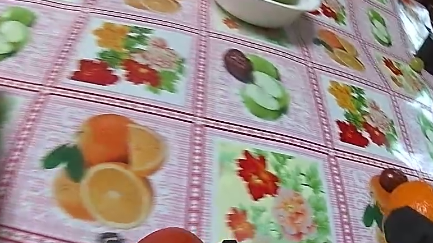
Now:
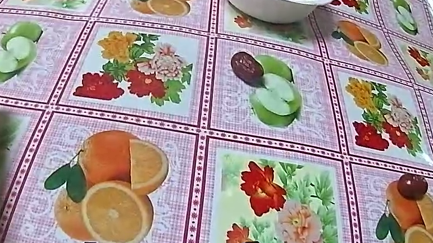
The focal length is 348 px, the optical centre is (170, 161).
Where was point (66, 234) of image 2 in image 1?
[65, 213]
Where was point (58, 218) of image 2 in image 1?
[56, 198]
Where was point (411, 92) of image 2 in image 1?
[387, 97]
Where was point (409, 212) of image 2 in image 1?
[391, 204]
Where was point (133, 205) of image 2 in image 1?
[133, 187]
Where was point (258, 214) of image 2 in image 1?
[255, 199]
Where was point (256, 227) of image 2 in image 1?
[254, 210]
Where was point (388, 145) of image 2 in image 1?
[369, 143]
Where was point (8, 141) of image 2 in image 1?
[2, 119]
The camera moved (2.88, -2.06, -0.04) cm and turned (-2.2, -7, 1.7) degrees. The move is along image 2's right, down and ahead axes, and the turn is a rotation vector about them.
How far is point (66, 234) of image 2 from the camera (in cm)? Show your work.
Same point in image 1: (65, 213)
Lens distortion: too large to triangulate
Depth ≈ 20.9 cm
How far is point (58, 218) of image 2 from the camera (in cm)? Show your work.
Same point in image 1: (56, 198)
Lens distortion: too large to triangulate
Depth ≈ 21.4 cm
